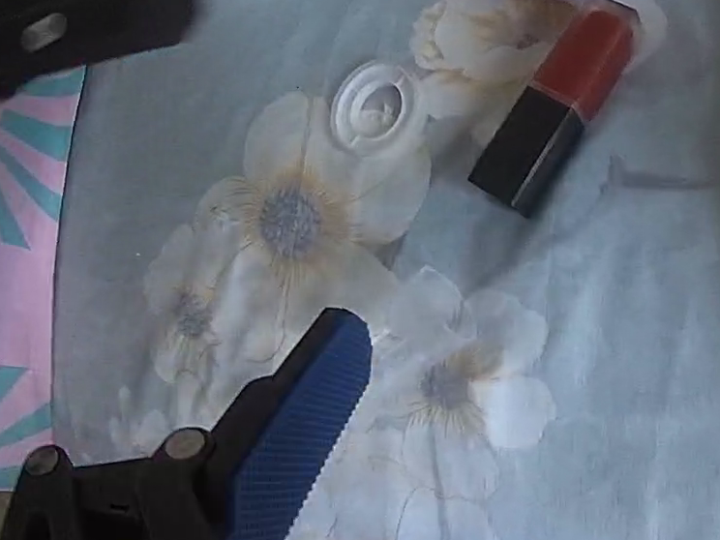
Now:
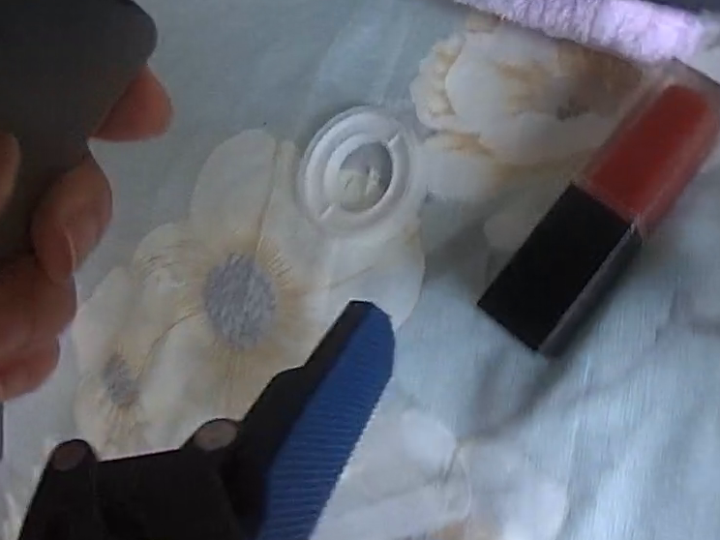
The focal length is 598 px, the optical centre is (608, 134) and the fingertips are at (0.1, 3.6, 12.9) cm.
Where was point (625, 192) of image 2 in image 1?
[567, 90]
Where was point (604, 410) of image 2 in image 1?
[568, 252]
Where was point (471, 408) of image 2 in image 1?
[470, 266]
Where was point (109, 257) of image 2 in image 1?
[173, 219]
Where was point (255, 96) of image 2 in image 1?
[286, 69]
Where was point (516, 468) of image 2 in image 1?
[507, 305]
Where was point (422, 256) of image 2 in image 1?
[429, 160]
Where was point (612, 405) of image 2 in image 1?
[573, 247]
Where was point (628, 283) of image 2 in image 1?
[576, 155]
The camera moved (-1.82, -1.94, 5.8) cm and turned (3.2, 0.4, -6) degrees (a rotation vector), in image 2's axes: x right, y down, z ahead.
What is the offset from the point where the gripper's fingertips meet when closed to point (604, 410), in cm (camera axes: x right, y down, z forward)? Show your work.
Match in image 1: (568, 252)
Lens distortion: too large to triangulate
Depth ≈ 13.9 cm
Right of the camera ≈ -0.1 cm
Down from the camera ≈ 7.0 cm
From the fingertips = (right, down, depth) − fingertips = (-0.1, 7.0, 13.9) − (0.1, 3.6, 12.9) = (-0.2, 3.4, 1.0) cm
Between the fingers? no
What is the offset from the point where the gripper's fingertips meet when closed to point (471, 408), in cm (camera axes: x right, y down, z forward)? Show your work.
Match in image 1: (470, 266)
Lens distortion: too large to triangulate
Depth ≈ 14.3 cm
Right of the camera ≈ -3.6 cm
Down from the camera ≈ 7.2 cm
From the fingertips = (right, down, depth) − fingertips = (-3.6, 7.2, 14.3) − (0.1, 3.6, 12.9) = (-3.7, 3.6, 1.4) cm
Between the fingers? no
